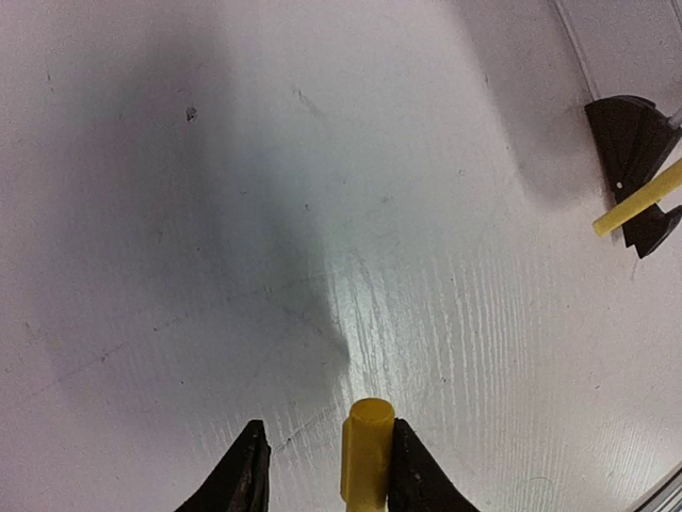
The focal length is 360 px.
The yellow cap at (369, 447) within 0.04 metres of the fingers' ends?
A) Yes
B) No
A) Yes

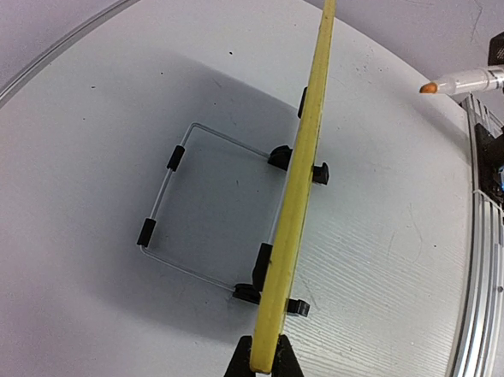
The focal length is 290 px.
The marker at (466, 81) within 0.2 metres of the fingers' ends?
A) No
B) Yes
B) Yes

